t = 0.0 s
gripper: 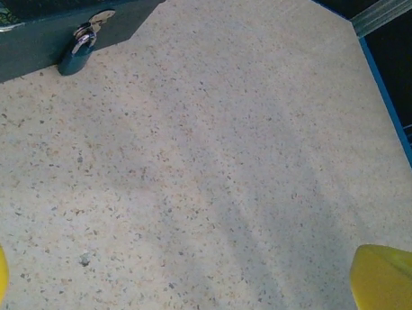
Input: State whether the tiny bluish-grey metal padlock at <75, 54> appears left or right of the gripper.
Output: left
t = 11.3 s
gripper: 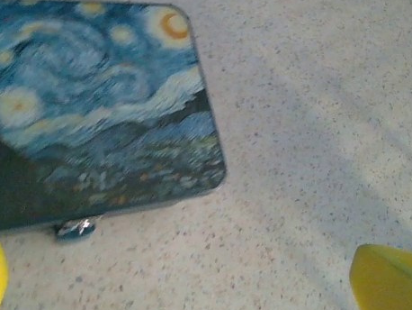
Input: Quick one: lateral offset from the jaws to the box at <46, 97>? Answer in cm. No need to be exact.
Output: left by 7
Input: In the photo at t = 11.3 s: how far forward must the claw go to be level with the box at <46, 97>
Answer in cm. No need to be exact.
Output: 11
